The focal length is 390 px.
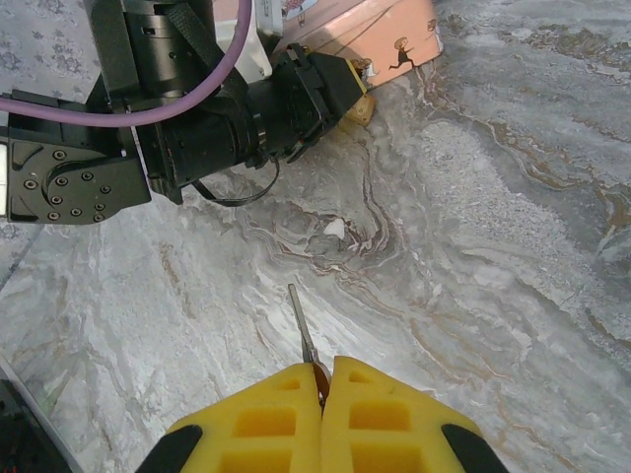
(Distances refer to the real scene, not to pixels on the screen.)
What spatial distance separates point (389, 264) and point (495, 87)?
176 millimetres

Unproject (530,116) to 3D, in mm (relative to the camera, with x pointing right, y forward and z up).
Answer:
(165, 294, 93)

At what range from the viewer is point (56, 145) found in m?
0.210

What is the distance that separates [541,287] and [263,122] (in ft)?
0.716

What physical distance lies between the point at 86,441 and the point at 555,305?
42.4 centimetres

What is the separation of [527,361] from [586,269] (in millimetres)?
67

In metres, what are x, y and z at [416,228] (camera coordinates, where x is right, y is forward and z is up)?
(0.078, 0.300, 0.007)

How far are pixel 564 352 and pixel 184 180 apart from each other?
10.05 inches

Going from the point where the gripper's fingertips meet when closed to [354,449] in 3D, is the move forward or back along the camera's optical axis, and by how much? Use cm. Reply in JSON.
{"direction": "back", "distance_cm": 3.5}

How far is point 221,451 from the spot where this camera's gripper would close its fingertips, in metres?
0.039

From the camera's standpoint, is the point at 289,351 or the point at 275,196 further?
the point at 275,196

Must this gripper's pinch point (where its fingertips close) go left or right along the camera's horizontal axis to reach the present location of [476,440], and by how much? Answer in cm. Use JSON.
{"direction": "right", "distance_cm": 2.3}

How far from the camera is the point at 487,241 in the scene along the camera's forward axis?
26.9 centimetres

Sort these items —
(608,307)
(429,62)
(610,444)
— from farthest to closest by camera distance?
(429,62) > (608,307) > (610,444)

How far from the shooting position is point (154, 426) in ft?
1.110

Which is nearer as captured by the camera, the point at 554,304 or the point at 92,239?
the point at 554,304

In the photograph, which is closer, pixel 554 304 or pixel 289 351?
pixel 554 304

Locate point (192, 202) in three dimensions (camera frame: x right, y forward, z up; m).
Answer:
(-0.146, 0.453, 0.041)

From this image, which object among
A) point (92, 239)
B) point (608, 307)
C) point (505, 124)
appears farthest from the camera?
point (92, 239)

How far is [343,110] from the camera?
12.48 inches

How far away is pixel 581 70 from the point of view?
0.291m

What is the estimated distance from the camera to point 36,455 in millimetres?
380

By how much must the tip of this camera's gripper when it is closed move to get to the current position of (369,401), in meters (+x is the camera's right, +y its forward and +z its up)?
(0.009, -0.022, 0.005)

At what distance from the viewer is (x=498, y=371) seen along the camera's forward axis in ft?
0.761

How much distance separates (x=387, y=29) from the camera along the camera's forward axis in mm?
318

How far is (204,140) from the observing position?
25.4 centimetres

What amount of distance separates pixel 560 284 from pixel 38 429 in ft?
1.664
